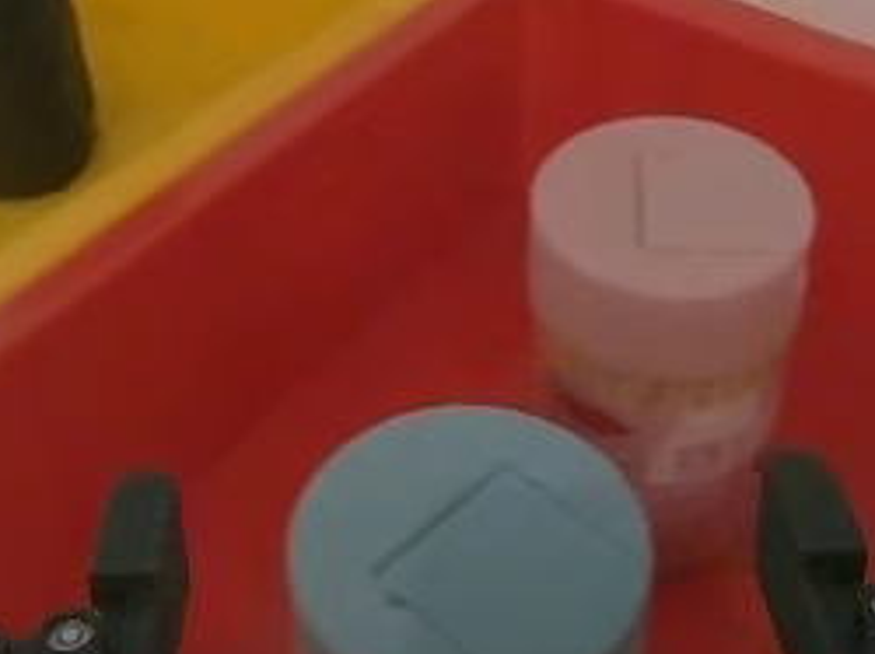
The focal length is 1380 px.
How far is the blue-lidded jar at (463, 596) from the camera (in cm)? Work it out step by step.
Physical span ≈ 4.4 cm
Edges: (288, 596), (649, 596)
Span in pixels = 649 - 288 = 361 px
Distance = focal length × physical span / span in pixels = 1380 × 4.4 / 361 = 16.8 cm
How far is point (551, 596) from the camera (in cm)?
16.6
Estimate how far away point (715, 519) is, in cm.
25.3
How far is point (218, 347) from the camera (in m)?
0.284
